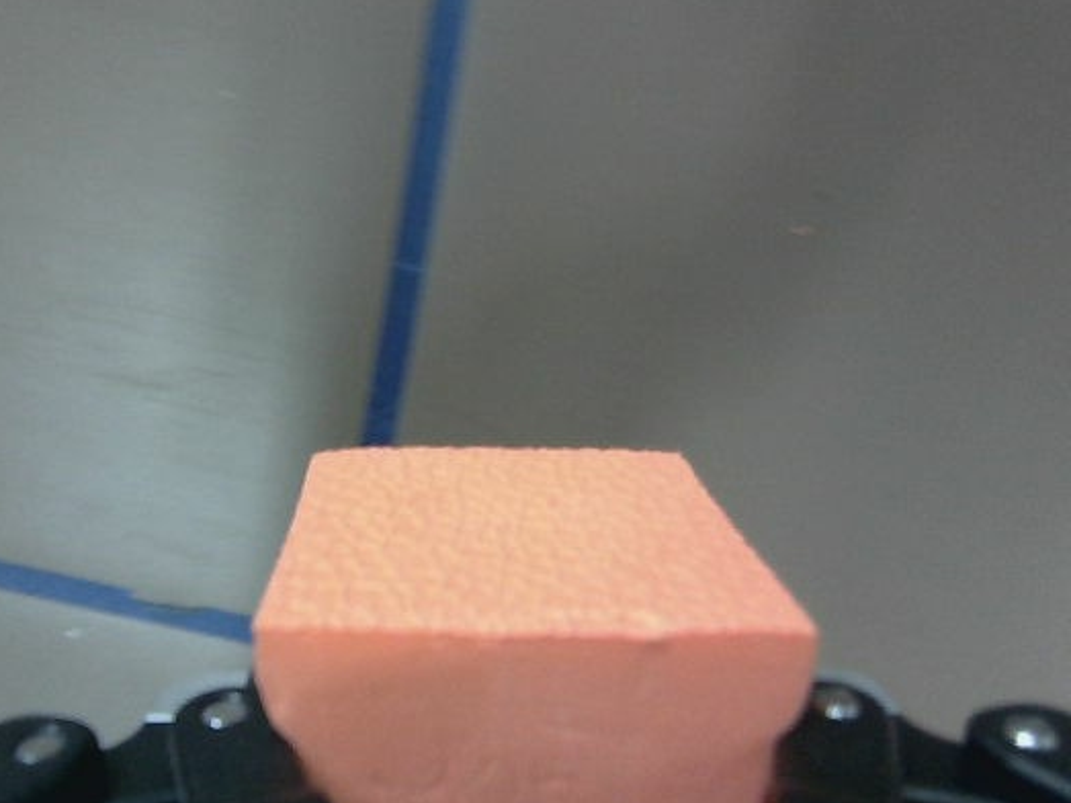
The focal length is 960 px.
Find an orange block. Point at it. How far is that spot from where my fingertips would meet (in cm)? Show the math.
Where the fingertips would meet: pixel (501, 612), depth ~ 15.9 cm
Orange block: pixel (535, 668), depth ~ 10.3 cm
Ahead = object depth - fingertip depth = 10.3 - 15.9 = -5.6 cm
Right of the fingertips ~ 0.0 cm
Down from the fingertips ~ -0.8 cm
Total distance = sqrt(ahead**2 + right**2 + down**2) = sqrt((-5.6)**2 + 0.0**2 + (-0.8)**2) = 5.7 cm
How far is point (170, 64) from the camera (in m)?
0.26
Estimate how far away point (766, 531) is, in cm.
29.0
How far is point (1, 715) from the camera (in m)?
0.32
